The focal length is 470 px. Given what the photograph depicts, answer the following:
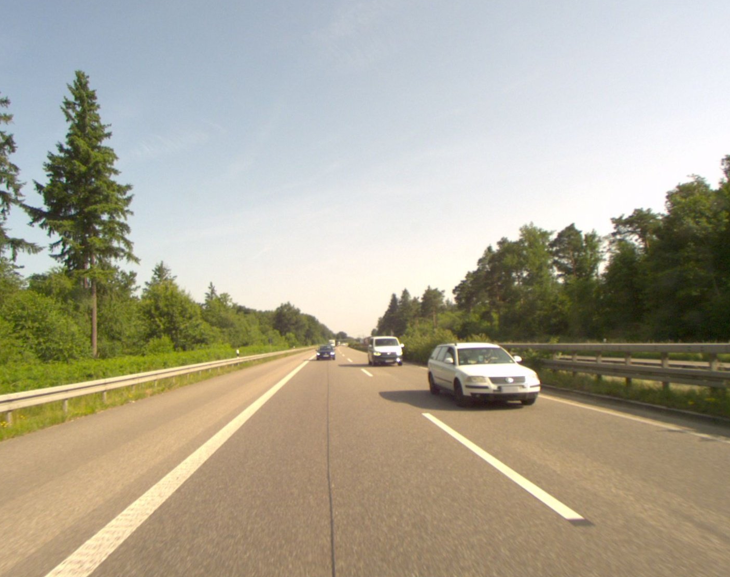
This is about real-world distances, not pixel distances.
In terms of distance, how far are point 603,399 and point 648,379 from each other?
1.03 meters

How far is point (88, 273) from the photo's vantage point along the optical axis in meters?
43.0

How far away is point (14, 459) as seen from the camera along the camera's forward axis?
672cm

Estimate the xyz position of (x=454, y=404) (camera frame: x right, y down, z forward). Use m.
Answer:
(2.25, 3.03, 12.22)

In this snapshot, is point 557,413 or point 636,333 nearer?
point 557,413

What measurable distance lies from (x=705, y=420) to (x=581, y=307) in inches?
2428

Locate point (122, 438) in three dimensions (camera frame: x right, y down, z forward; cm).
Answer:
(-462, 283, 825)

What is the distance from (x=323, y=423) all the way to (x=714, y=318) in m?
42.0

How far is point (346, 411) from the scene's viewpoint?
11.2m

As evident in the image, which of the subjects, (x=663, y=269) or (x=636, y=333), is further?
(x=636, y=333)

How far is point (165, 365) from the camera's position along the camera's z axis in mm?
21027

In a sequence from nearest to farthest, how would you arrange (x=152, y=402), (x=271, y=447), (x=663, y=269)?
(x=271, y=447) → (x=152, y=402) → (x=663, y=269)

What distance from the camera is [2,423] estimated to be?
26.9 ft

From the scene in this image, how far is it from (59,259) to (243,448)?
54.6 m

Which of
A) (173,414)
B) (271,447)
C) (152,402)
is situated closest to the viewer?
(271,447)

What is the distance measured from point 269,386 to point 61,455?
11.1 m

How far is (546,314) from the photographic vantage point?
7622cm

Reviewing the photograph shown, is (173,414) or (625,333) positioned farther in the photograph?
(625,333)

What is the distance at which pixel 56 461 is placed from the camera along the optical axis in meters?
6.55

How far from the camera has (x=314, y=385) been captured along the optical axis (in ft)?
59.7

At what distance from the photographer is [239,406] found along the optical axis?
491 inches

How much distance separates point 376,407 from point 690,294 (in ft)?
123

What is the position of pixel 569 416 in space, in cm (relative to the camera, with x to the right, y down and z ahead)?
(424, 273, 1011)
